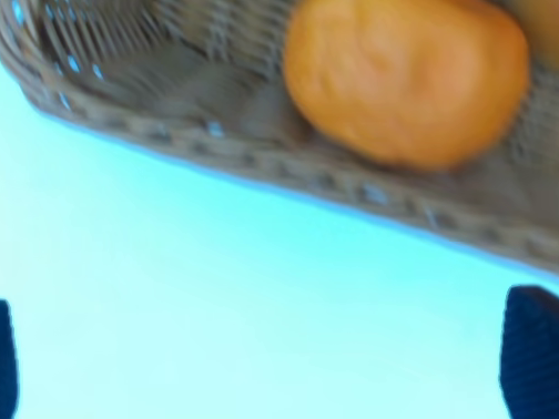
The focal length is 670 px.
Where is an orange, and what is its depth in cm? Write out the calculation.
Pixel: (402, 58)
Opposite edges: (289, 27), (516, 112)
Apparent size = sqrt((516 - 289)**2 + (112 - 27)**2) = 242 px
Physical size ~ 7.4 cm
Distance from the camera = focal length * physical size / apparent size = 670 * 7.4 / 242 = 20.5 cm
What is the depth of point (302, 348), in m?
0.278
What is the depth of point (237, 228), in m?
0.275
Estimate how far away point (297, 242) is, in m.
0.275
